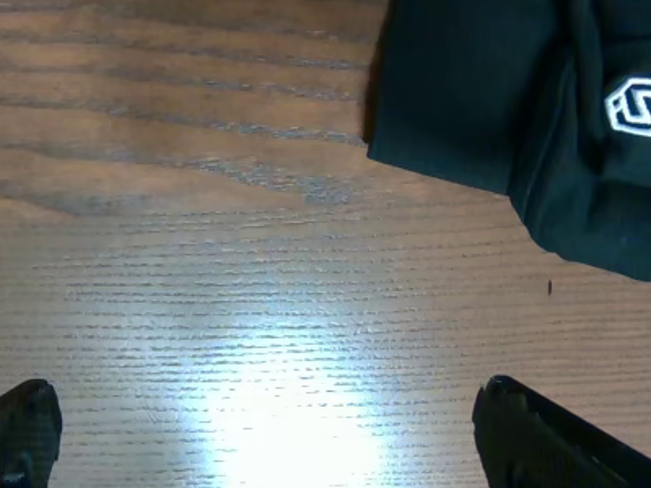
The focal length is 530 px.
Operator: How much should the hand move in the plane normal to the approach direction to point right at the white logo located at (643, 101)?
Robot: right by 110 millimetres and up by 36 millimetres
Operator: What lateral correction lines the TCP up with the black garment located at (552, 13)?
Robot: right by 96 millimetres
Operator: The white logo located at (643, 101) — depth?
Robot: 153 millimetres
Operator: In this camera frame, is the black garment located at (552, 13) above or below where the gripper is pointing, i.e. should it move up or down?
Robot: up
Operator: How much approach distance remains between the fingertips and the black garment located at (552, 13)?
Robot: 119 millimetres
